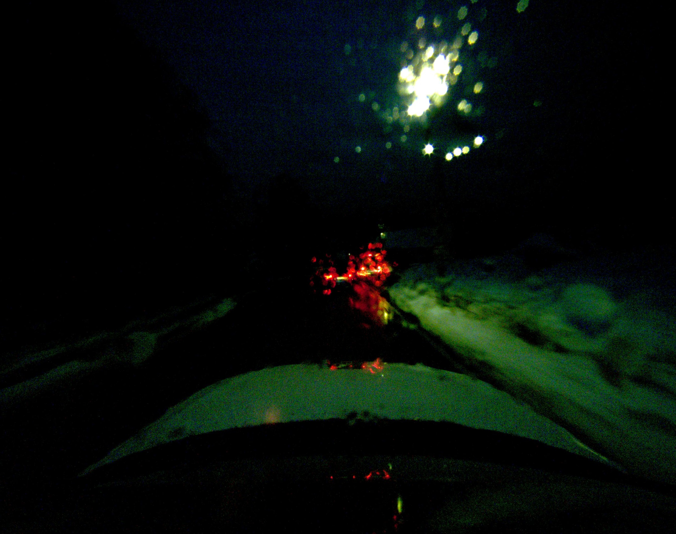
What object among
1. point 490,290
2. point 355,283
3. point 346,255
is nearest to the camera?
point 490,290

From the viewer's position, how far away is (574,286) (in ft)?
27.5

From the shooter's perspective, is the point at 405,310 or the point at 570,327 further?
the point at 405,310

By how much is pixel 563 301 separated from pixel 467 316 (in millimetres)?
2938

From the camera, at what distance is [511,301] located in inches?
279

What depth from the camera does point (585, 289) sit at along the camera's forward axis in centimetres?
801

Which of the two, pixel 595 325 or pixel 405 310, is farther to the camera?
pixel 405 310

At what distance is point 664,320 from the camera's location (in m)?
4.57

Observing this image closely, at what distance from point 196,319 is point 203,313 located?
156 centimetres

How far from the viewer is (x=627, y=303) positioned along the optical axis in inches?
232

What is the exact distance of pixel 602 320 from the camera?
4927 millimetres

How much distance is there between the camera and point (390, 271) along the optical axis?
38.6m

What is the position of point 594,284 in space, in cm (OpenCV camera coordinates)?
(837, 64, 840)

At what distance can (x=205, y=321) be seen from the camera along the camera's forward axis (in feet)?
28.1

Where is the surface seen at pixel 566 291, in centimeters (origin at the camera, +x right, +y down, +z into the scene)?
(698, 82, 789)

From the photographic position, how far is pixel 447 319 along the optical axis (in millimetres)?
6225

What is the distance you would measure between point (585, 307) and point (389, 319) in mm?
4503

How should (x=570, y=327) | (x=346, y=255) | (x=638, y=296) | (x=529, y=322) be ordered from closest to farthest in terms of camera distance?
(x=570, y=327) < (x=529, y=322) < (x=638, y=296) < (x=346, y=255)

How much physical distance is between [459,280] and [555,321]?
868 centimetres

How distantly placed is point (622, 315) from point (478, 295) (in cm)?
357

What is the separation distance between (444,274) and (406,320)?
36.2 ft

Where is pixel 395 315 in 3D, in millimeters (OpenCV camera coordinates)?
(1560, 1442, 7424)
